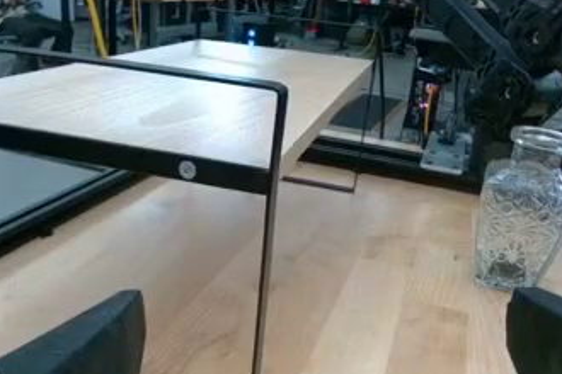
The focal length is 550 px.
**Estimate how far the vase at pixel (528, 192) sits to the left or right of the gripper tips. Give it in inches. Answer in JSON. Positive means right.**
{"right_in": 6.8}

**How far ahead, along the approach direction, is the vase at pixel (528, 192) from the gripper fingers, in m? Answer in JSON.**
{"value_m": 0.276}

